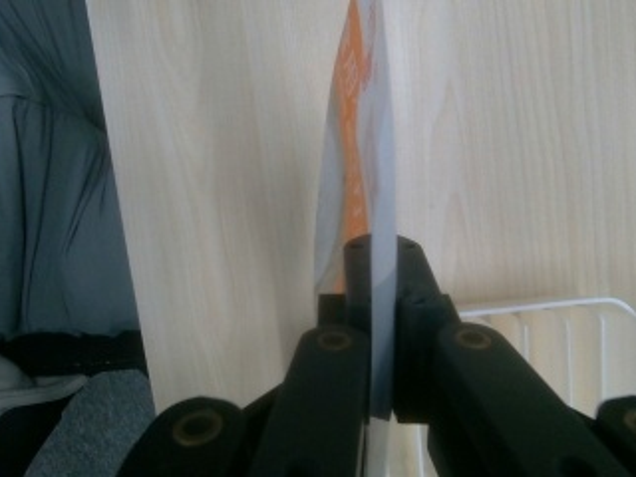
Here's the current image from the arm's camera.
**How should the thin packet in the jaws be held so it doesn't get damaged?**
Grip it gently but firmly and move it slowly, so it doesn't crumple or slip out.

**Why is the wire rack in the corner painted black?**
It's actually white.

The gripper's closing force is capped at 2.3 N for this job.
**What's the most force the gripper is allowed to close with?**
The closing force is capped at 2.3 N.

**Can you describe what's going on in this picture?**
A black gripper is holding a thin, flat packet with orange and pale areas above a light wood-grain surface. Part of a white wire rack or basket shows at the lower right. On the left, past the edge of the surface, there is grey fabric that looks like someone's clothing.

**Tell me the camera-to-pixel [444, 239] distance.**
13.6 inches

